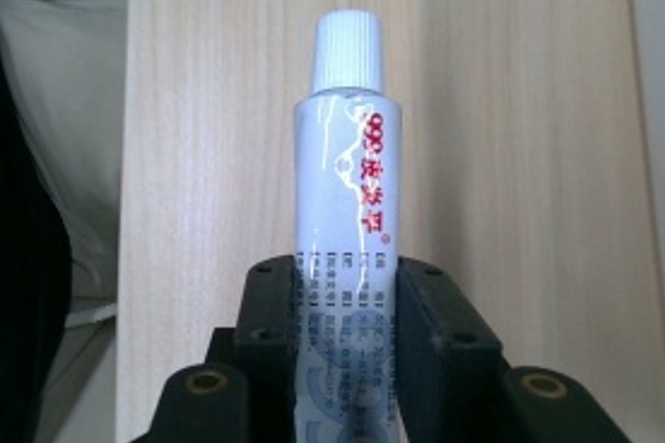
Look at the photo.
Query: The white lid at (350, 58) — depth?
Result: About 11.0 cm.
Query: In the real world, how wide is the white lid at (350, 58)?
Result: About 1.4 cm.
